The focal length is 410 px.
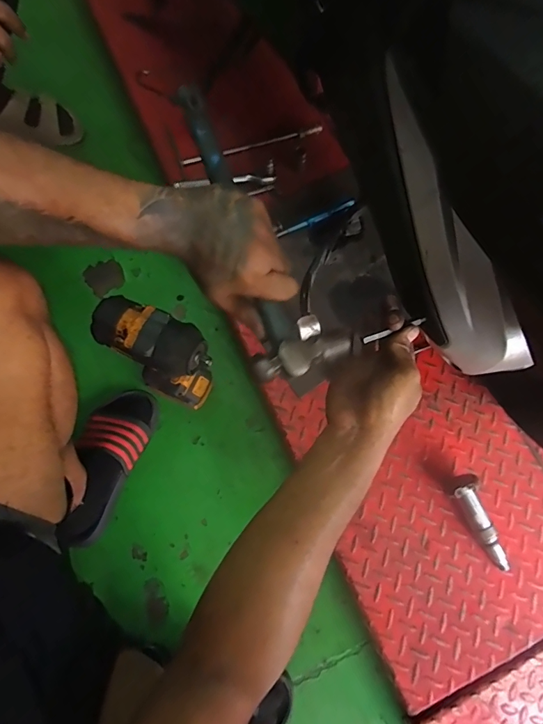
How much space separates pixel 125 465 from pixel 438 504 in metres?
0.521

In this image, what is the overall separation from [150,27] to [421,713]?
1.310m

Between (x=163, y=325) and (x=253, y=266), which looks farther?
(x=163, y=325)

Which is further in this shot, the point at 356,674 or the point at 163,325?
the point at 356,674

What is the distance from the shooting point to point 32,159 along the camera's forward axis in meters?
0.299

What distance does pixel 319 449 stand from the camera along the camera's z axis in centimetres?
37.8

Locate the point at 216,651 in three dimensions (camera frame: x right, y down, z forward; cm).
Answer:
(-4.4, 23.3, 32.6)

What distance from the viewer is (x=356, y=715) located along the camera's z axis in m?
0.631

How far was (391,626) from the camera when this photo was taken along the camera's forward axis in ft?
1.822

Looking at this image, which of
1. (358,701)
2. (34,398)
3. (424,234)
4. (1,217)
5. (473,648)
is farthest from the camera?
(358,701)

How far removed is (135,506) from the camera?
28.96 inches

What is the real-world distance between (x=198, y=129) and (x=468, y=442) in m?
0.576

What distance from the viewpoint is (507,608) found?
569mm

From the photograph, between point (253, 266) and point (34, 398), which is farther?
point (34, 398)

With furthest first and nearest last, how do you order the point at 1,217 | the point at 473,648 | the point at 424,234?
the point at 473,648 → the point at 424,234 → the point at 1,217

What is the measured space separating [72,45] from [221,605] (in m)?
1.624

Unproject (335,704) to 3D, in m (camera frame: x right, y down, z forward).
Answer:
(0.100, 0.535, 0.634)

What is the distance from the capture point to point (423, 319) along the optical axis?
0.398 metres

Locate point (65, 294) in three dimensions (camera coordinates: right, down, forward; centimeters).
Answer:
(-44.5, -14.5, 87.8)

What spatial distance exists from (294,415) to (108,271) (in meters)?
0.536

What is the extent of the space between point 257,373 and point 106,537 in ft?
1.777

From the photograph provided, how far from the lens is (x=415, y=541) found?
0.590 metres

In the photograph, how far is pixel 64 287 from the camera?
873mm
